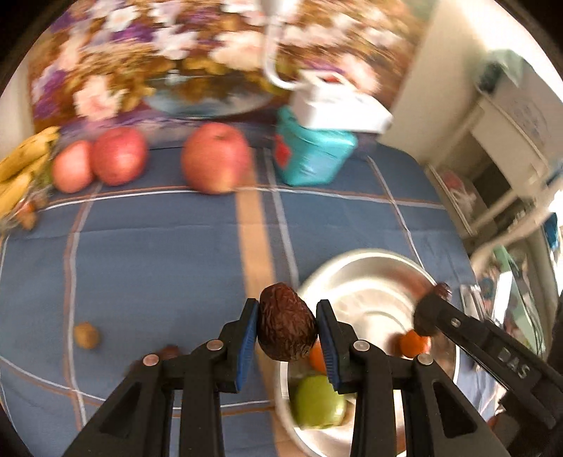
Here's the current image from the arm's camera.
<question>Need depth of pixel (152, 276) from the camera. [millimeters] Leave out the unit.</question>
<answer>172</answer>
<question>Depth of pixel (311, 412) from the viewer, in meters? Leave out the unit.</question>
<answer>0.126</answer>
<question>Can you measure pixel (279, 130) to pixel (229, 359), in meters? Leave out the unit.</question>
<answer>0.253</answer>
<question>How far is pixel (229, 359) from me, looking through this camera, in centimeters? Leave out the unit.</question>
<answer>7.2</answer>
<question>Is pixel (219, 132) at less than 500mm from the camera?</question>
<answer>Yep.</answer>
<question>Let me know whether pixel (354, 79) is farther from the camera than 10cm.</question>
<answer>Yep.</answer>
